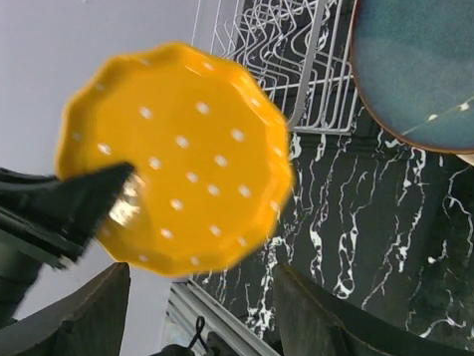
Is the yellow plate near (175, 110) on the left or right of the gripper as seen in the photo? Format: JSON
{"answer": "left"}
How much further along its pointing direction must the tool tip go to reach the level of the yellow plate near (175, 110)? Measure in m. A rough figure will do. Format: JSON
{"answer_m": 0.18}
